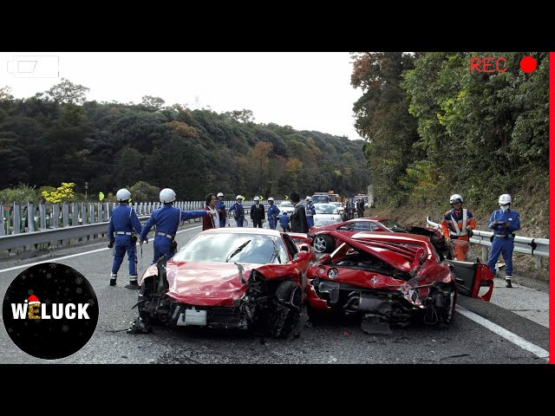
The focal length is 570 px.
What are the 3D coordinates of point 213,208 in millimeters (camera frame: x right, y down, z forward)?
(-1392, 9, 12414)

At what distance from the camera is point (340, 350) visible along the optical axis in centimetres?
600

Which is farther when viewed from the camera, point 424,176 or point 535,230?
point 424,176

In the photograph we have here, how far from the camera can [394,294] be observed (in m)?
6.90

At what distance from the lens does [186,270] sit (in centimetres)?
684

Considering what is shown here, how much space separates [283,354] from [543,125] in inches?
510

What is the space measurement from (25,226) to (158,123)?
56.8 metres

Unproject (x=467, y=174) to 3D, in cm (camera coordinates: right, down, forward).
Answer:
(746, -131, 2228)

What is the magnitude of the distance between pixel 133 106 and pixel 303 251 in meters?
70.6

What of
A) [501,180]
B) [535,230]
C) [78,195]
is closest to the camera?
[535,230]

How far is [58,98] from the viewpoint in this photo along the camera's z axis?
91.3 feet

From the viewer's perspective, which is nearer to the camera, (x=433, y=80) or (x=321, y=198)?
(x=433, y=80)

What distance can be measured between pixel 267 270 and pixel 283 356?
49.1 inches

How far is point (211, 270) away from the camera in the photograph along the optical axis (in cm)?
678

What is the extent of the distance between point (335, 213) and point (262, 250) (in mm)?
17586

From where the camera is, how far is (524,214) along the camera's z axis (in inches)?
666

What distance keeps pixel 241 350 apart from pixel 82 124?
40.3 meters

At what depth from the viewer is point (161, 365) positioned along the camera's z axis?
475 cm

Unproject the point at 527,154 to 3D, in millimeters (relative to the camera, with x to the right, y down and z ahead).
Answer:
(7426, -1583, 16875)

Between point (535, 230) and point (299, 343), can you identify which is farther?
point (535, 230)

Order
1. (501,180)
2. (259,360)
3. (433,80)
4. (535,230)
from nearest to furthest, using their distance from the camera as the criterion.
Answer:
1. (259,360)
2. (535,230)
3. (501,180)
4. (433,80)

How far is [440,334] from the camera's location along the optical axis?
679cm

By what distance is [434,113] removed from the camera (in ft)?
91.7
